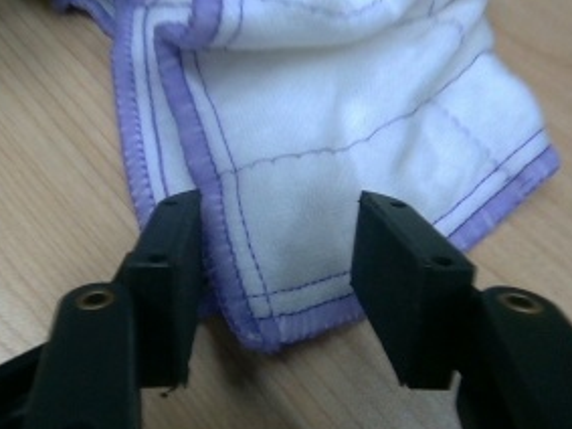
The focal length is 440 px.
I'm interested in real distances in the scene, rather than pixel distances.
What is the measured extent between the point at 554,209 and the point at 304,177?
0.084m

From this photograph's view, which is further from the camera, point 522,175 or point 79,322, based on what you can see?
point 522,175

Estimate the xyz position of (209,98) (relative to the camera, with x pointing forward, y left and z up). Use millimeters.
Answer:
(121, 22, 33)

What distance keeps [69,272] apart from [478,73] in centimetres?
14.4

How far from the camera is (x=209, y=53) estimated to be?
0.406 feet

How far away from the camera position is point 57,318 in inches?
2.35

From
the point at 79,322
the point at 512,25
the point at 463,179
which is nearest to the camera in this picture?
the point at 79,322

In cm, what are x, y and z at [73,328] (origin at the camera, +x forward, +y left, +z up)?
(5.8, 2.9, -1.6)

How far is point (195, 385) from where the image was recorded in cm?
10.0

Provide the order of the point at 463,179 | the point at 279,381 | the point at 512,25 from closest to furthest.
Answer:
the point at 279,381 < the point at 463,179 < the point at 512,25

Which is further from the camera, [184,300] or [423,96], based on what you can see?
[423,96]

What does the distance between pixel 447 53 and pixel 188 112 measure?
0.298ft

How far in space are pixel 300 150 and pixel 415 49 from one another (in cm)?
6.4

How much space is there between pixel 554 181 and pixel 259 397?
11.6 cm

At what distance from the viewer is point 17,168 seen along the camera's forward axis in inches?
4.55

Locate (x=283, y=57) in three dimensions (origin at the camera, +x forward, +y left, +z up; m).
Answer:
(0.127, 0.001, 0.045)

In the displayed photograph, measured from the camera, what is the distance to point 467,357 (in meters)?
0.073

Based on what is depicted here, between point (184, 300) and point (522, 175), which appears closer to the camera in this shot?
point (184, 300)

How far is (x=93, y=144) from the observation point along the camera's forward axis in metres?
0.124

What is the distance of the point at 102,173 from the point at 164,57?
3.8 cm

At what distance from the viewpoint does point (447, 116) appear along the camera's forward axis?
14.8 cm

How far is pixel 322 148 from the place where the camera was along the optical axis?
119 millimetres

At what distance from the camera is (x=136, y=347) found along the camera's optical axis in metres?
0.061
